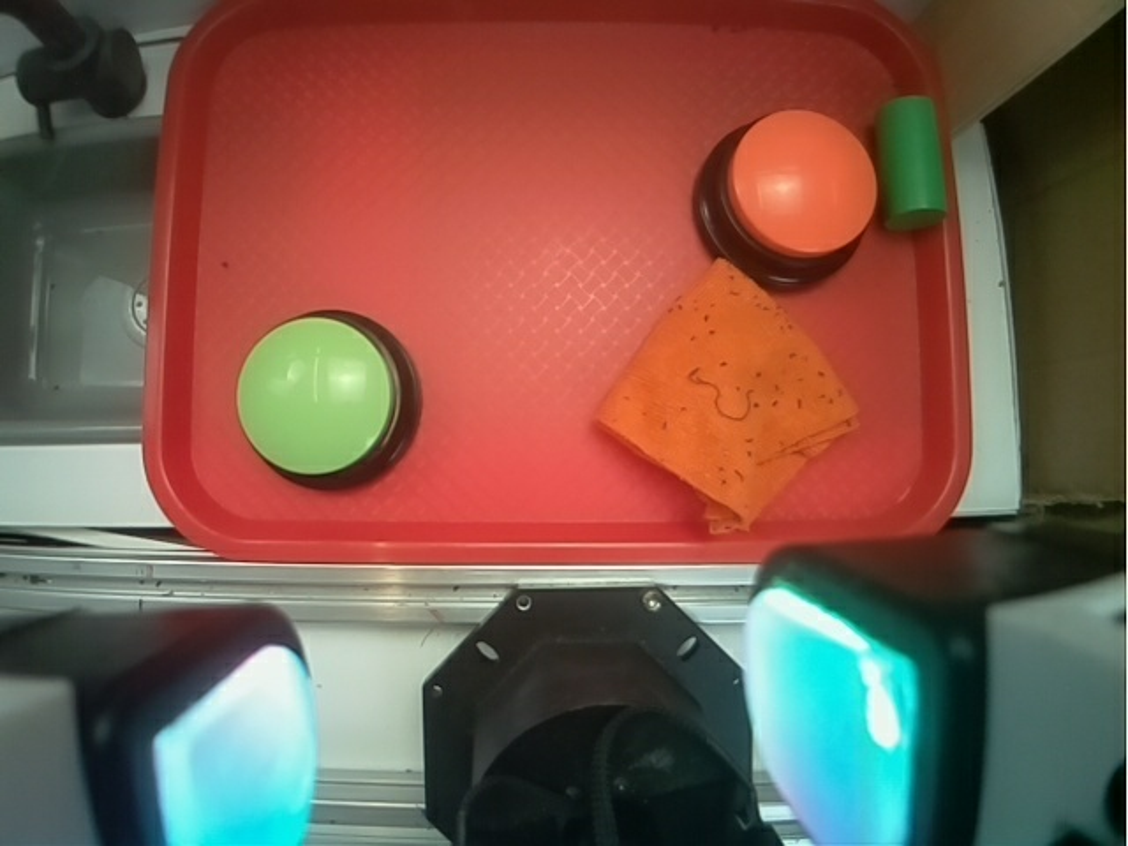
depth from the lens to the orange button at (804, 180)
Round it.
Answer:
0.26 m
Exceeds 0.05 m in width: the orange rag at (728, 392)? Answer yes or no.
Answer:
yes
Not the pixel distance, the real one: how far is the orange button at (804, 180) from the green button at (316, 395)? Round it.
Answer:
0.24 m
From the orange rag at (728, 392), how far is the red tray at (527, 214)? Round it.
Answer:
0.14 m
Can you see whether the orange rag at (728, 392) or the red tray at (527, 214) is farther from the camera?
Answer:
the red tray
